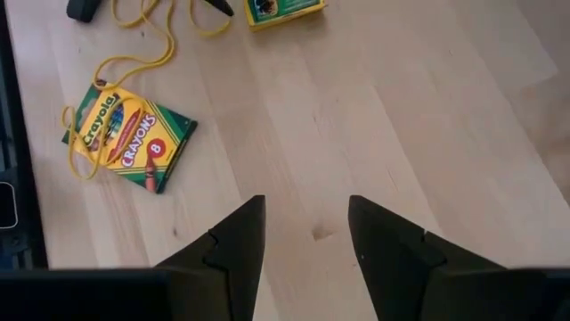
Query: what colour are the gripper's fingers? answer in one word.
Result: black
Query: Estimate, in the real 3D scene, the distance from pixel (425, 142) to the yellow-green crayon box located at (129, 135). Reply in plain English.
Result: My estimate is 25.6 centimeters.
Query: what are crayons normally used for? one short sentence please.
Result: they're used for drawing and colouring.
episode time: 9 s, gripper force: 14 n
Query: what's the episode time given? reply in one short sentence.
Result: the episode time is 9 s.
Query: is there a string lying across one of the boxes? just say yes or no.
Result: yes
Query: What's the z-distance of pixel (404, 118) from the camera? Reply in plain English.
Result: It's 24.3 centimeters away.
Query: Estimate how far from the lens the yellow-green crayon box located at (129, 135) is. Reply in plain English.
Result: The camera is 25.9 centimeters from the yellow-green crayon box located at (129, 135).
